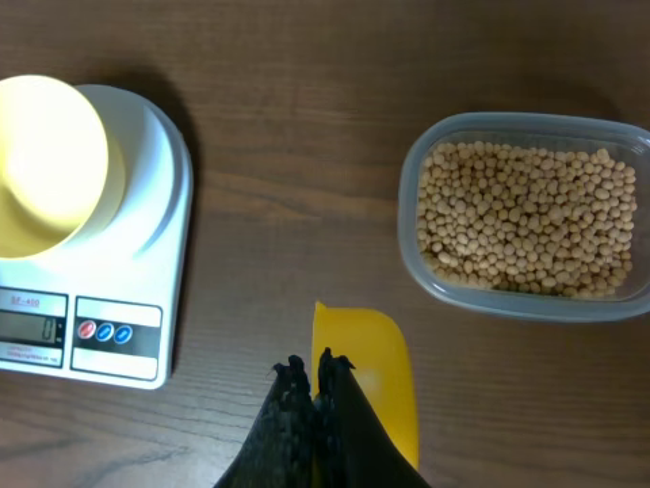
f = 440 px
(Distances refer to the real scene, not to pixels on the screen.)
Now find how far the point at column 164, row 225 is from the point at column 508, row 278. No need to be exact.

235 mm

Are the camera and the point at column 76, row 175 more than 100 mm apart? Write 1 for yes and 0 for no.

1

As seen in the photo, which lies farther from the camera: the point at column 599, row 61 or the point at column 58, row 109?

the point at column 599, row 61

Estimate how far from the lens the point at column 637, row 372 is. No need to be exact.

320 mm

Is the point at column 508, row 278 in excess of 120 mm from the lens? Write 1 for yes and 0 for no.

1

